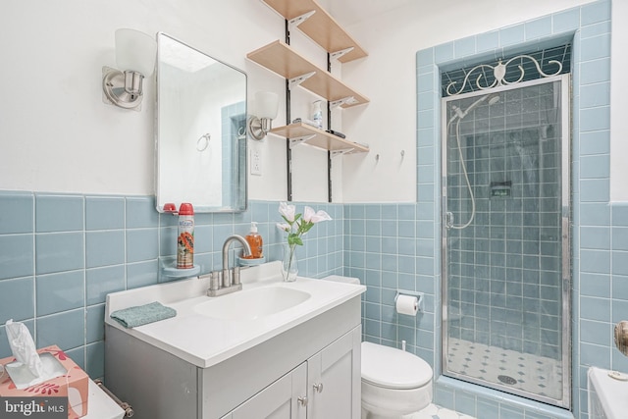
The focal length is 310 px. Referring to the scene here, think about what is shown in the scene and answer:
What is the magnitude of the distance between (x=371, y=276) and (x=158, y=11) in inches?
70.6

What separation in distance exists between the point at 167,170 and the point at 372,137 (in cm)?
138

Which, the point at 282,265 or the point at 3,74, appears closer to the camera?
the point at 3,74

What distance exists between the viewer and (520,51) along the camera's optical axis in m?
1.72

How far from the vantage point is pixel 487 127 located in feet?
6.10

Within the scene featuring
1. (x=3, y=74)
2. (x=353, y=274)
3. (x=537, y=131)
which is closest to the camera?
(x=3, y=74)

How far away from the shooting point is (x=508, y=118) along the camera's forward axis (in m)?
1.80

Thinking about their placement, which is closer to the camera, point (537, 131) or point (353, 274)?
point (537, 131)

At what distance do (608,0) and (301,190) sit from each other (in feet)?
5.68

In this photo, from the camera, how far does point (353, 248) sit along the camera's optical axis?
2178 millimetres

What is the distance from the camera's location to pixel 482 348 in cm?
188

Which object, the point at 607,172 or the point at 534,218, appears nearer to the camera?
the point at 607,172

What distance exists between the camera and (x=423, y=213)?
1.92m

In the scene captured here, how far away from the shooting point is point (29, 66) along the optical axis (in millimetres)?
834

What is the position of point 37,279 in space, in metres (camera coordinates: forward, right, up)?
(0.83, -0.74, -0.19)

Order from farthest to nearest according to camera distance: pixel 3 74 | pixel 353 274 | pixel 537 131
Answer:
pixel 353 274
pixel 537 131
pixel 3 74

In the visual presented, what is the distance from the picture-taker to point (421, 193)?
1.92 meters

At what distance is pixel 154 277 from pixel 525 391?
1.99 m

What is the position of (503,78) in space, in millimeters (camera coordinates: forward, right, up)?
(1814, 1104, 759)

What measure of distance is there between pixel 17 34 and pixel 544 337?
98.9 inches

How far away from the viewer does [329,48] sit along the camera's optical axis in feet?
6.76

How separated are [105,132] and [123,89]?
0.50 ft

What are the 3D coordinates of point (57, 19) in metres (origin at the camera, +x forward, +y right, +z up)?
(0.89, -0.73, 0.54)
